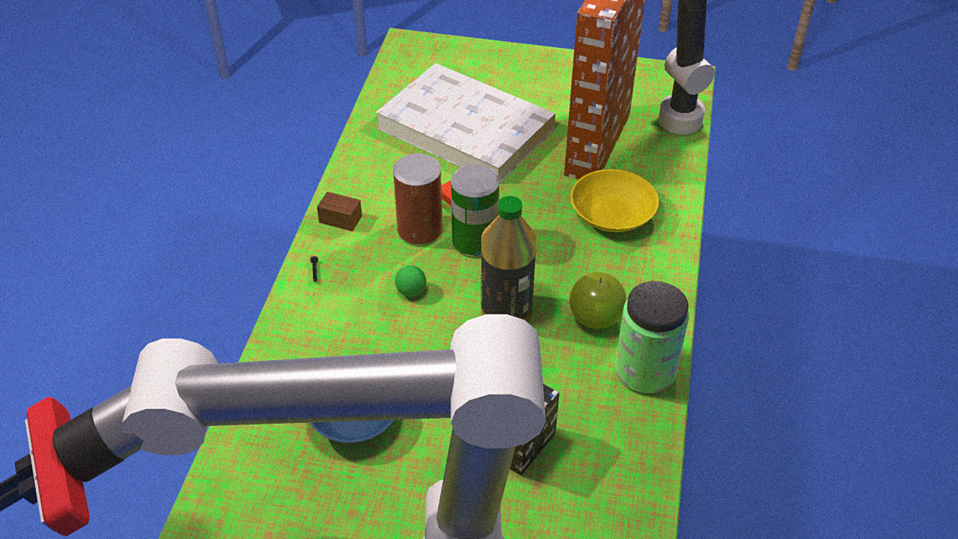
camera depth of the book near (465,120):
1.68 meters
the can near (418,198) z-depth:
1.47 meters
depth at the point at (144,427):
1.04 meters
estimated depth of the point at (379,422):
1.32 meters
